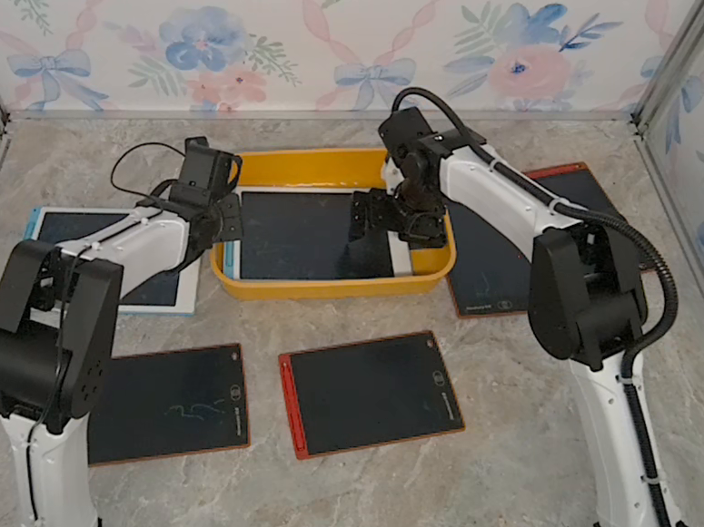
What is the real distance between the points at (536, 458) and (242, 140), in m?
0.67
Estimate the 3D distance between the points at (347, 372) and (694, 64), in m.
0.78
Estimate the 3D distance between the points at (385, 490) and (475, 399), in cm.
17.3
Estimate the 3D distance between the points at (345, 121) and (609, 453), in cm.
71.4
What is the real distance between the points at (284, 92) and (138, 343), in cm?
52.2
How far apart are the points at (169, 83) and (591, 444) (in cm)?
86.4
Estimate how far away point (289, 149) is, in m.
1.18
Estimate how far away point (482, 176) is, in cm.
73.6
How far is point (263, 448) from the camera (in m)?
0.86
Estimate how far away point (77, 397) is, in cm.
51.8
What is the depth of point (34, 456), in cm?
56.7
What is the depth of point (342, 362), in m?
0.95
